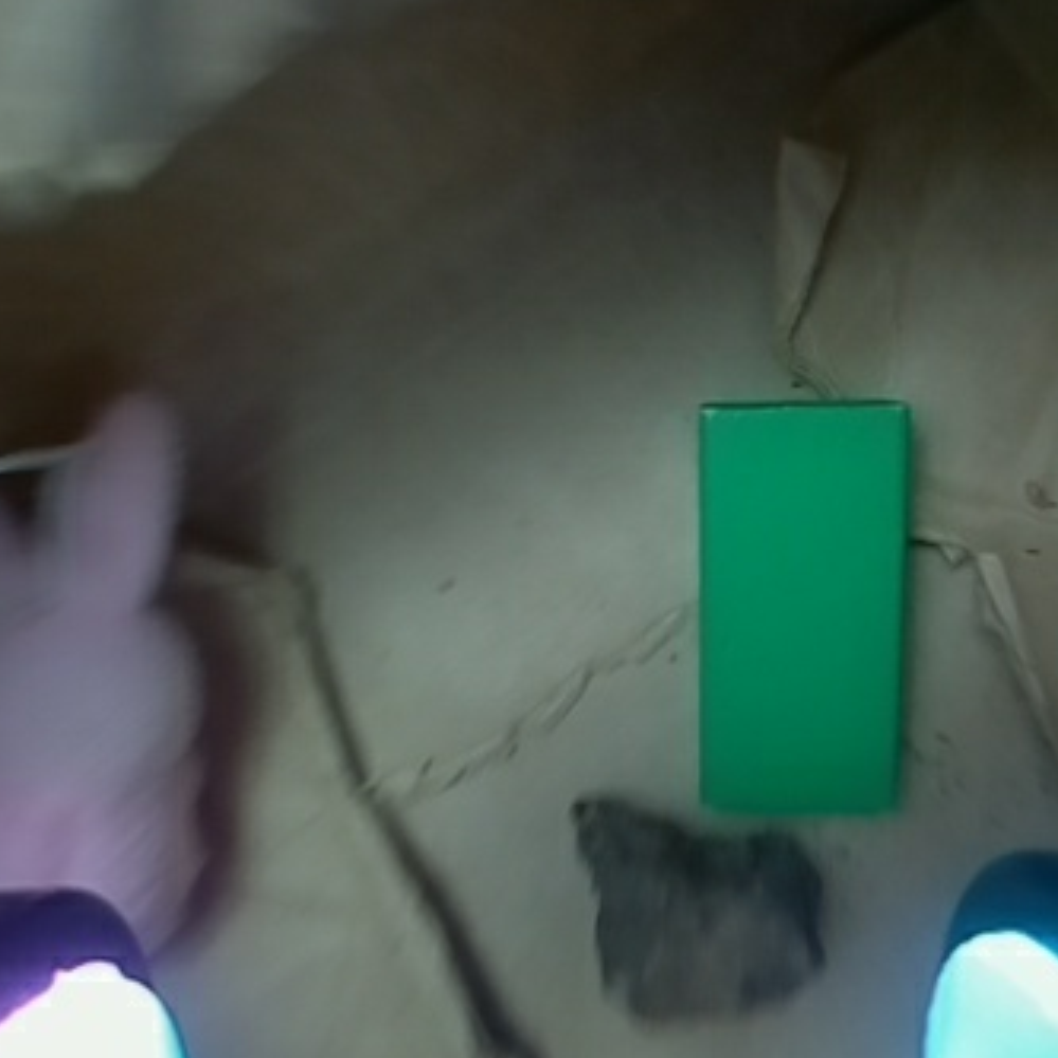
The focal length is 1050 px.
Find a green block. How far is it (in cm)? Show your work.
Location: (805, 608)
Edge pixels: (801, 818), (808, 402)
Apparent size = √((808 − 801)² + (818 − 402)²) = 416 px
True size ≈ 6.1 cm
Distance = focal length × true size ÷ apparent size = 1050 × 6.1 ÷ 416 = 15.4 cm
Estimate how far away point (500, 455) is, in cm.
17.5
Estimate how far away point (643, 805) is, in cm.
17.0
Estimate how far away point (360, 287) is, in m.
0.169
